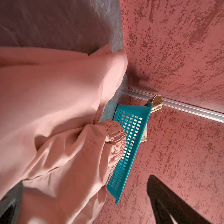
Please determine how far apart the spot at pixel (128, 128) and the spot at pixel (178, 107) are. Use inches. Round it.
approx. 17 in
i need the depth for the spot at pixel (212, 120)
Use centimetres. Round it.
approx. 75 cm
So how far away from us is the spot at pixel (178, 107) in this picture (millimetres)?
approx. 755 mm
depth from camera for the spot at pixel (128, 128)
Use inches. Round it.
approx. 18 in
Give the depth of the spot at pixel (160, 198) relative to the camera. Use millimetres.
approx. 87 mm
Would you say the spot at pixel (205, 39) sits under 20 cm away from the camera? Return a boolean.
false
